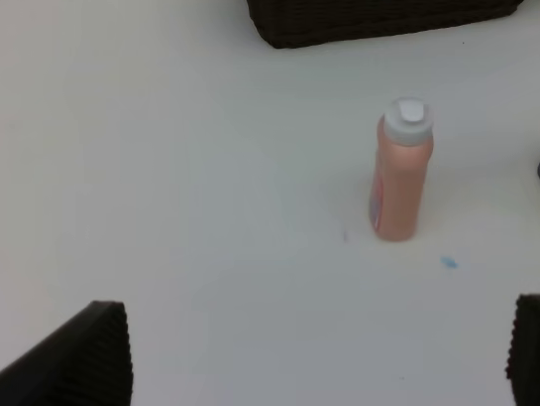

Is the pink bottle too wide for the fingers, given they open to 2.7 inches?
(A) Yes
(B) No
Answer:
(B) No
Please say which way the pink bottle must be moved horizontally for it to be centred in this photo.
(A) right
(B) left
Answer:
(B) left
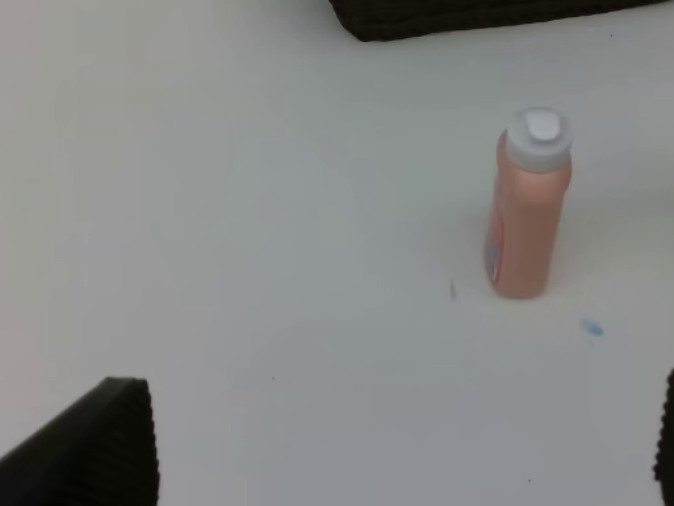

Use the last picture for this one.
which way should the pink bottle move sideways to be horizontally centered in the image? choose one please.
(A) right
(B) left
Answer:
(B) left
